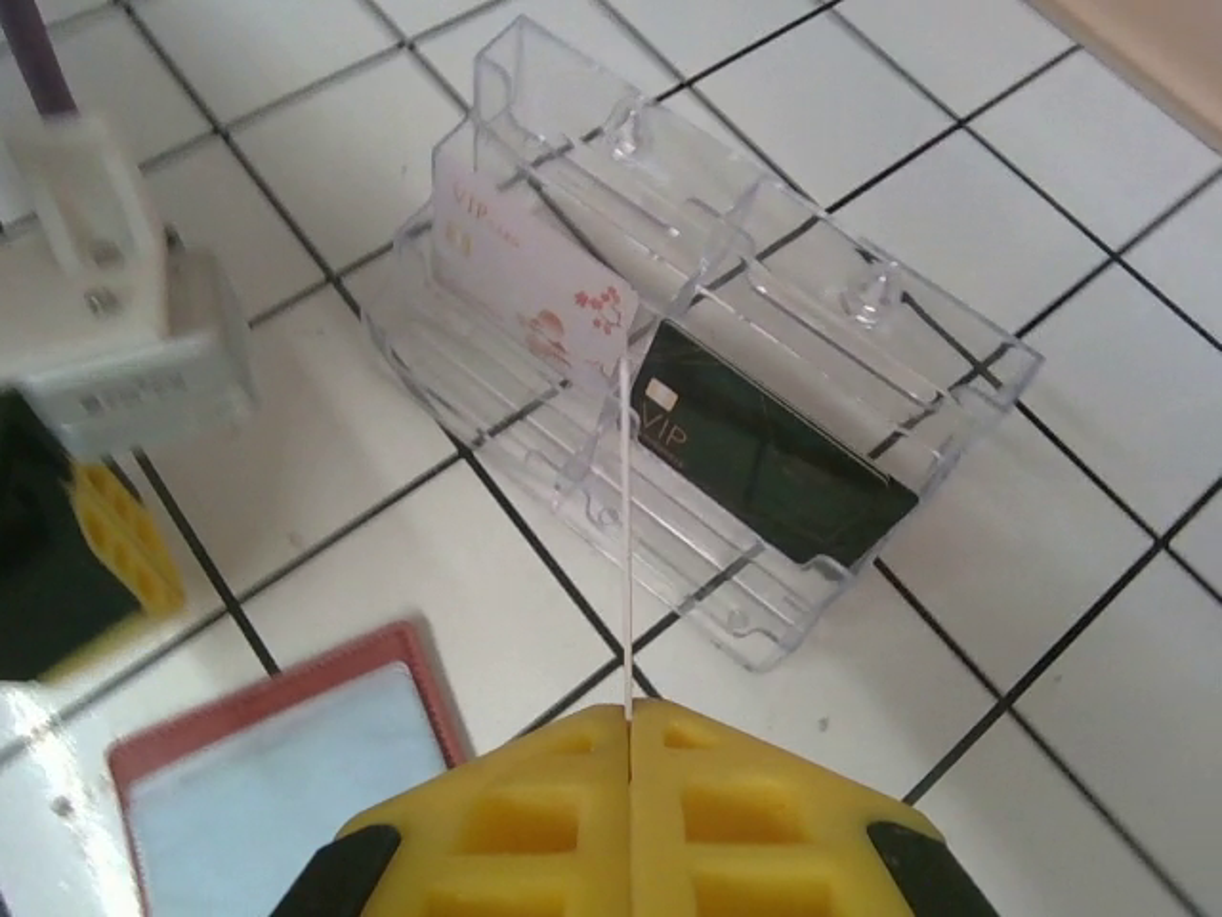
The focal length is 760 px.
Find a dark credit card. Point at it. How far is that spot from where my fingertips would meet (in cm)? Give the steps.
Where the fingertips would meet: at (627, 745), depth ≈ 9.3 cm
Dark credit card: at (774, 469), depth ≈ 23.1 cm
Ahead = object depth - fingertip depth = 23.1 - 9.3 = 13.8 cm
Right of the fingertips ≈ 4.8 cm
Down from the fingertips ≈ -3.4 cm
Total distance = √(ahead² + right² + down²) = √(13.8² + 4.8² + (-3.4)²) = 15.0 cm
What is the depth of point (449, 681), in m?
0.264
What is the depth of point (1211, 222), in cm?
36.5
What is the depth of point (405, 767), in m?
0.250
